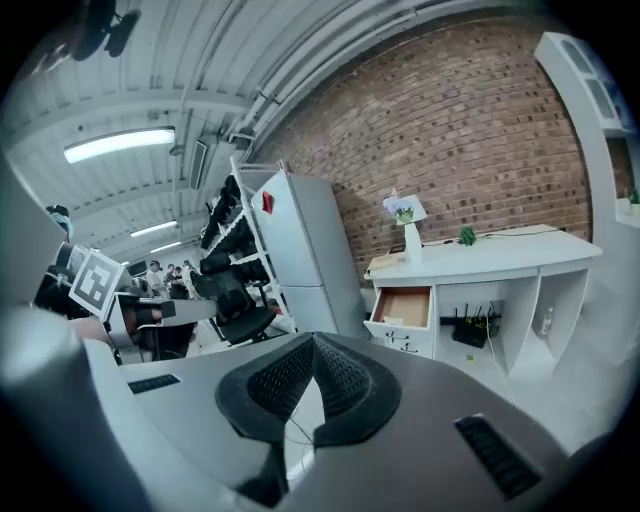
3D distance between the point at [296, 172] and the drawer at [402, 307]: 1.485 m
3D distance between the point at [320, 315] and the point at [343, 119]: 1.554 m
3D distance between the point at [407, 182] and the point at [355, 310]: 1.111 m
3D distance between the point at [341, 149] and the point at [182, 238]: 4.192 m
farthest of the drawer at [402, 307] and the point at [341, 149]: the point at [341, 149]
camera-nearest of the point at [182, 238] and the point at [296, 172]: the point at [296, 172]
